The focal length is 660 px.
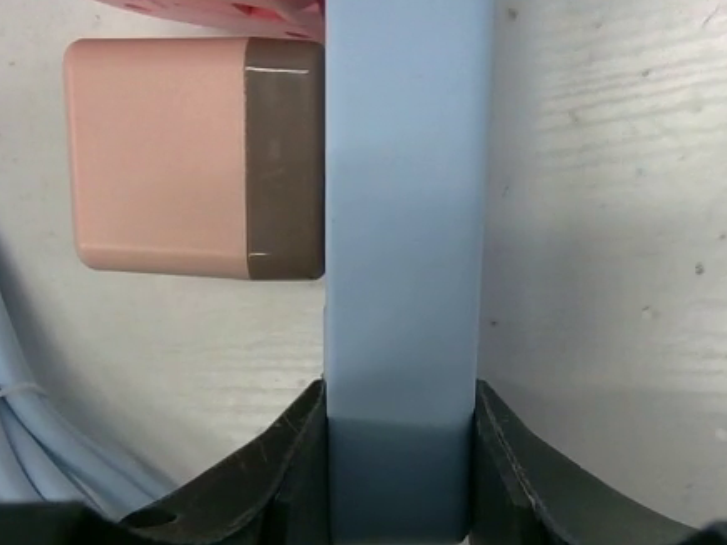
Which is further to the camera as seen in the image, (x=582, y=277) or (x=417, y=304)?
(x=582, y=277)

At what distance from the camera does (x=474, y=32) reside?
0.109 meters

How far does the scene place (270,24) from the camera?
0.136 meters

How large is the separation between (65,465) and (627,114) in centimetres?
17.3

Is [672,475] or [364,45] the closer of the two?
[364,45]

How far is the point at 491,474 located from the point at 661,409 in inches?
2.41

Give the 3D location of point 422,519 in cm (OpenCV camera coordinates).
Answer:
(1.1, 4.6, 12.0)

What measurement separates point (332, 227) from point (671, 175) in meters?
0.074

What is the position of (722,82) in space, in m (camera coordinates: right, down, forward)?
(0.073, -0.038, 0.130)

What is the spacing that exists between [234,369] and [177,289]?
0.090 ft

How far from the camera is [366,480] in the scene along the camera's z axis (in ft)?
0.391

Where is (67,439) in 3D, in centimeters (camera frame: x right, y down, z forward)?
(-8.4, 4.7, 18.8)

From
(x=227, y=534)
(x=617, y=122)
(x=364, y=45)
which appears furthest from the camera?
(x=617, y=122)

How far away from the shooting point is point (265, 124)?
0.114m

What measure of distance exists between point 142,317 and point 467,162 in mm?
117

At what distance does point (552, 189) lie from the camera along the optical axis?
0.474 ft

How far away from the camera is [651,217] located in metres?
0.137

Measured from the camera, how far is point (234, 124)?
11.5cm

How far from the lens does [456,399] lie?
0.386 feet

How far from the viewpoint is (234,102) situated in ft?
0.376

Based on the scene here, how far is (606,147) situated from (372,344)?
68 millimetres

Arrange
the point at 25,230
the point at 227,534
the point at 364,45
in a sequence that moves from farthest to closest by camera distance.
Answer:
the point at 25,230
the point at 364,45
the point at 227,534

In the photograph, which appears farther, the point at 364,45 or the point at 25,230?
the point at 25,230
